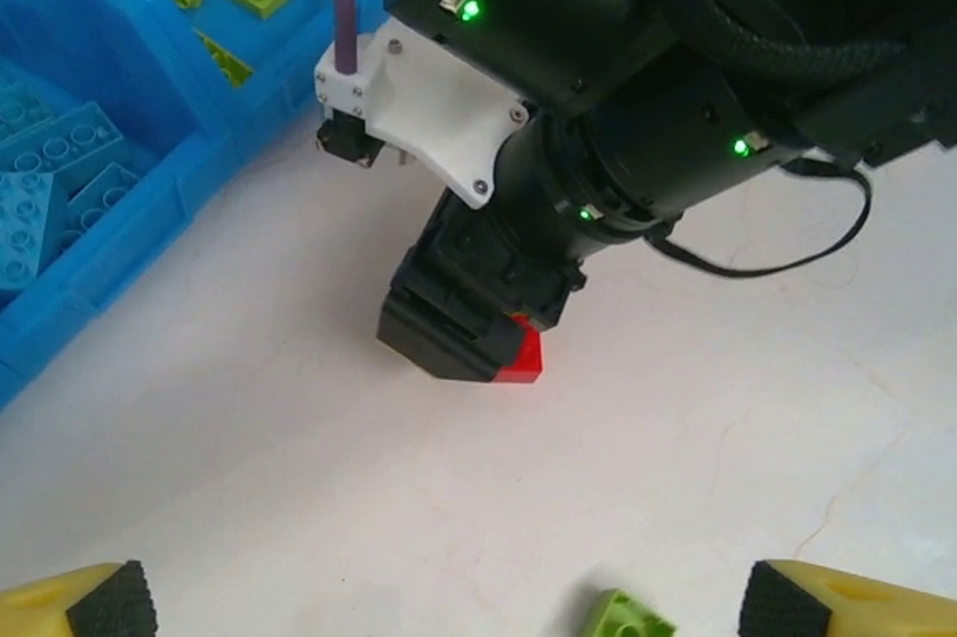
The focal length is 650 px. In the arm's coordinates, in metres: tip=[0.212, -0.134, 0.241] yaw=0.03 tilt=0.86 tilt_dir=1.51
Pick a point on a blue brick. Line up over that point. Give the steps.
Blue brick: at (20, 219)
Where the gripper would land: (391, 623)
Offset right in the image: about -0.180 m
Offset up in the image: about 0.173 m
Image right, in the arm's axes = (cos(yaw), sin(yaw)) = (cos(0.03), sin(0.03)) = (1.000, 0.030)
Image up, in the arm's axes = (-sin(yaw), cos(yaw)) = (-0.030, 1.000)
Move = offset right * image right + offset up * image up = -0.180 * (1.000, 0.030) + 0.173 * (-0.030, 1.000) = (-0.185, 0.168) m
Goal = tip + move = (0.212, -0.134) + (-0.185, 0.168) = (0.027, 0.034) m
Length of the move = sqrt((-0.185)^2 + 0.168^2) = 0.250 m
Already lined up (within 0.02 m)? 0.250 >= 0.02, so no
